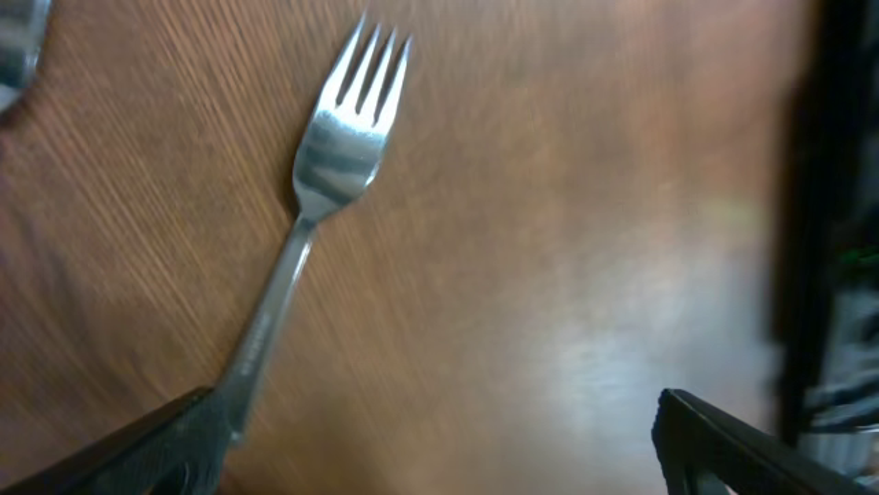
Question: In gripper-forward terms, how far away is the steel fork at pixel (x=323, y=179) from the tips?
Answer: Around 3.0 inches forward.

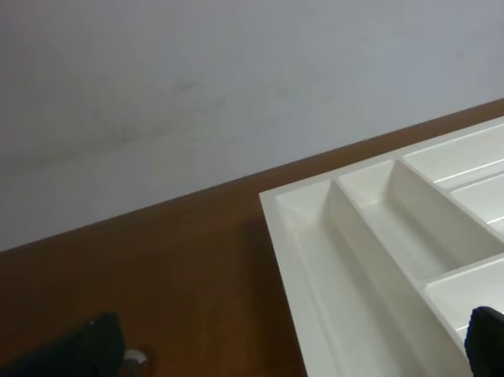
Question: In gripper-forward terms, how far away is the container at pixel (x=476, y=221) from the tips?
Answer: Around 7.8 inches forward.

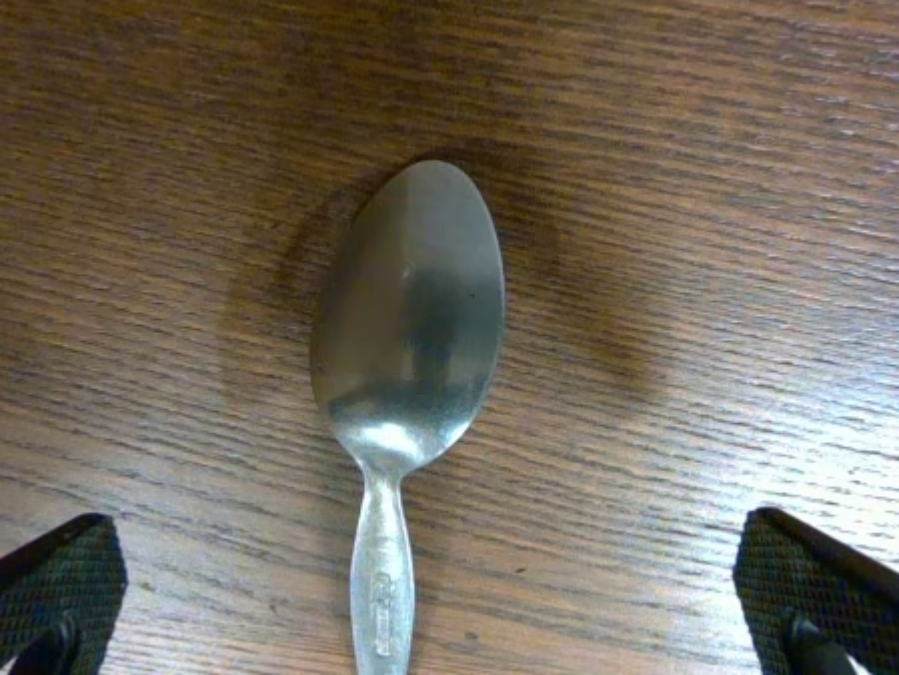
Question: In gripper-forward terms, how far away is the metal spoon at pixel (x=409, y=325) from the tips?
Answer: Around 0.4 inches forward.

